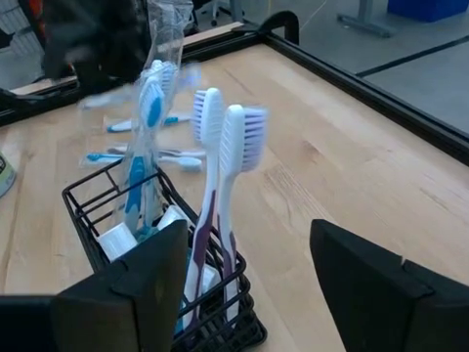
Tool tip moves 0.2 m along its heading. Still short of the blue-bristled toothbrush @ (150, 98) afterwards?
No
What direction, left or right, puts the gripper in line with the blue-bristled toothbrush @ (150, 98)?
Left
